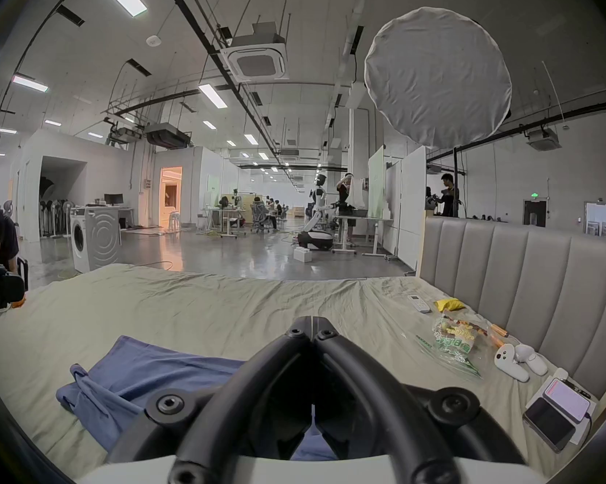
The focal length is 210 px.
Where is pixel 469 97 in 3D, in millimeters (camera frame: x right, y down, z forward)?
(848, -730, 638)

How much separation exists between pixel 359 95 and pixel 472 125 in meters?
3.925

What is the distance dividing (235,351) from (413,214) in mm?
2970

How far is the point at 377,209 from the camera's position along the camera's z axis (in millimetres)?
3929

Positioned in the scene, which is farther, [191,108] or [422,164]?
[191,108]

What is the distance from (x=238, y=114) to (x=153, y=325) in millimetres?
7683

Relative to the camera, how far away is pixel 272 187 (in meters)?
7.515

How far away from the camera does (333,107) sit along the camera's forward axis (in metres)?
5.712

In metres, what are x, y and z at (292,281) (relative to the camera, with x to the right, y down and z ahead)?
(-0.055, 0.199, 1.026)

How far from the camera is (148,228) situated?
19.558 ft

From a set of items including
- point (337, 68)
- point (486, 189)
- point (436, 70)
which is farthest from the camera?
point (486, 189)

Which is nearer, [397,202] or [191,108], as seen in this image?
[397,202]

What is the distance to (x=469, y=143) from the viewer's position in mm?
824

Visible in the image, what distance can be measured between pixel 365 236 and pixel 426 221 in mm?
4492

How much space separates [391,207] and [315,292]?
3.404m

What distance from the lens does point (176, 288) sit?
0.815m

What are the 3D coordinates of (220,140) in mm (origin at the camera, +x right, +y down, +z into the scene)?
(-3370, -4025, 7212)

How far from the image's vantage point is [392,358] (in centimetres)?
44.8

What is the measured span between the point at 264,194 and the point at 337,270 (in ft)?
17.680

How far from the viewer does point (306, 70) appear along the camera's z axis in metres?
4.569

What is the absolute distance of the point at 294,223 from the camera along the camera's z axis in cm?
717.0

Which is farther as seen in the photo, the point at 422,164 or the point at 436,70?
the point at 422,164

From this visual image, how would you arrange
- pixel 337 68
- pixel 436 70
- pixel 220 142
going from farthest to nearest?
pixel 220 142 → pixel 337 68 → pixel 436 70
